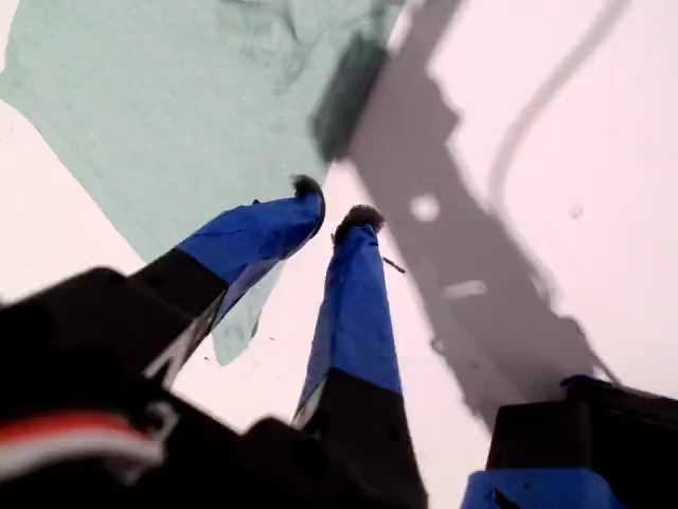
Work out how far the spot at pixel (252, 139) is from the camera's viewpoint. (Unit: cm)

That's 29.4 centimetres.

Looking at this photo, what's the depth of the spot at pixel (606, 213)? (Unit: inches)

Estimated at 9.1 inches.

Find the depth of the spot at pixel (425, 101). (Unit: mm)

That's 246 millimetres.

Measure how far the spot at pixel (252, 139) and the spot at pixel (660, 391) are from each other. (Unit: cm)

The distance is about 24.3 centimetres.

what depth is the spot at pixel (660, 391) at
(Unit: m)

About 0.248 metres.

